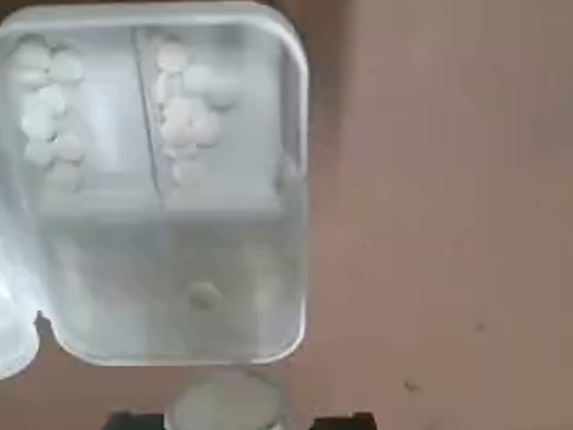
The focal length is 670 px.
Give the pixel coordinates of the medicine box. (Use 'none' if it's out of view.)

141,184

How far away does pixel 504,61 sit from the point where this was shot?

Approximately 18.8 cm.

